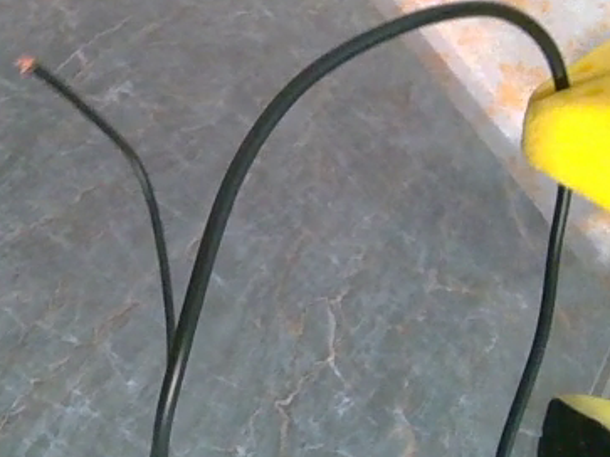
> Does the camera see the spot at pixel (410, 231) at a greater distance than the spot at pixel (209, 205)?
Yep
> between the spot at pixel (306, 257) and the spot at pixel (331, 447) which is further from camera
The spot at pixel (306, 257)
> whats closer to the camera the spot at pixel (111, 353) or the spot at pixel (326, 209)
The spot at pixel (111, 353)
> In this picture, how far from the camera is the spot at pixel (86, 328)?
0.281 m
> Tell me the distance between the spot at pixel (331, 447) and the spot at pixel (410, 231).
0.188 m
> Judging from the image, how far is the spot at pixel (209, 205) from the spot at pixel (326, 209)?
0.094 m
